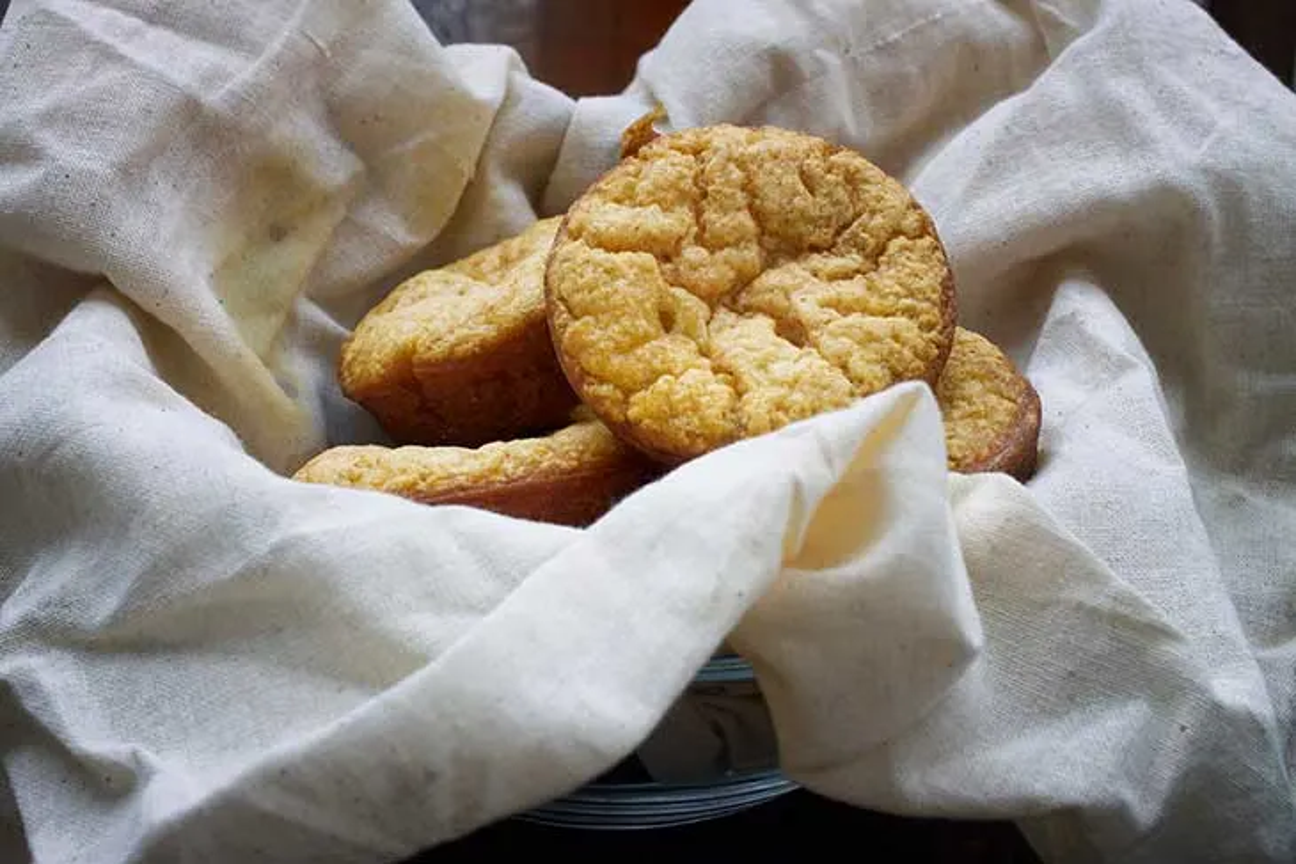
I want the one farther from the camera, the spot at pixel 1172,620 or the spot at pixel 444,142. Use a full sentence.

Of the spot at pixel 1172,620 and the spot at pixel 444,142, the one with the larger depth is the spot at pixel 444,142.

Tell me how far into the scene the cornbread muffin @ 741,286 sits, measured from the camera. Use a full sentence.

The estimated depth of the cornbread muffin @ 741,286 from the camera is 15.9 inches.

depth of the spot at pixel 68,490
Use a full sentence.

The distance from the camera to the spot at pixel 68,490 is 14.3 inches.

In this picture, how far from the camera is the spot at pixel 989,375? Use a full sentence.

The spot at pixel 989,375 has a depth from the camera of 16.0 inches.

